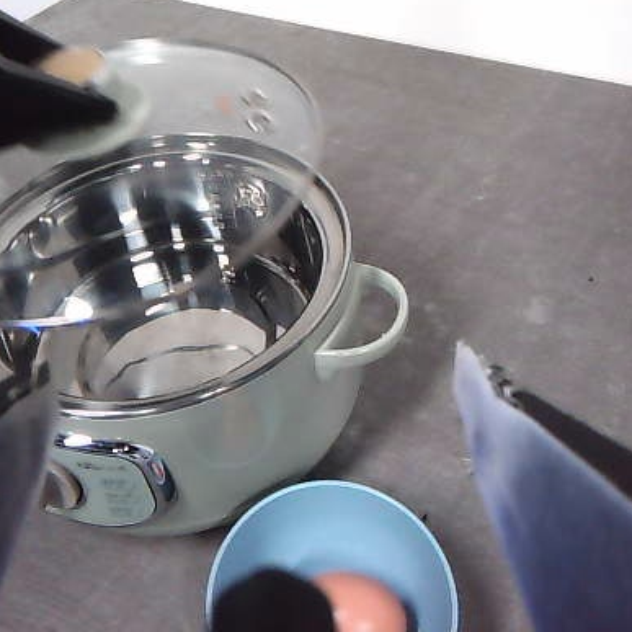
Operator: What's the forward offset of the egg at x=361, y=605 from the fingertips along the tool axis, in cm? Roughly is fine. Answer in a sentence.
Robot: The approach depth from the fingertips to the egg at x=361, y=605 is about 16 cm.
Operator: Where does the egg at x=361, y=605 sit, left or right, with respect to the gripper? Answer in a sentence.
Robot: From the hand's current position, the egg at x=361, y=605 is to the right.
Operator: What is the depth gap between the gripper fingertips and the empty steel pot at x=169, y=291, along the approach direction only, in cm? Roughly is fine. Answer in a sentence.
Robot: The empty steel pot at x=169, y=291 lies ahead of the gripper tips, along the gripper axis, by 38 cm.
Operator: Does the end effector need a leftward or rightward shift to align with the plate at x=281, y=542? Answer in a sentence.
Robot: From the hand's current position, the plate at x=281, y=542 is to the right.
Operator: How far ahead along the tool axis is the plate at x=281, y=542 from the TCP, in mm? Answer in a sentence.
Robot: The approach-axis offset between the TCP and the plate at x=281, y=542 is 202 mm.
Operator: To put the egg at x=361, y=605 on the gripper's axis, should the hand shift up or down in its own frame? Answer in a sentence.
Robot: To aim directly at the egg at x=361, y=605, the end effector must shift, in its own frame, down.
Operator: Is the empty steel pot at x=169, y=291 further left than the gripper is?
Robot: yes
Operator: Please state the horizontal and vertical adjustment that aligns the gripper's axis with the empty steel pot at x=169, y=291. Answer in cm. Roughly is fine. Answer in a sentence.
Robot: The sideways and vertical offset from the gripper's axis to the empty steel pot at x=169, y=291 is 7 cm left and 16 cm down.
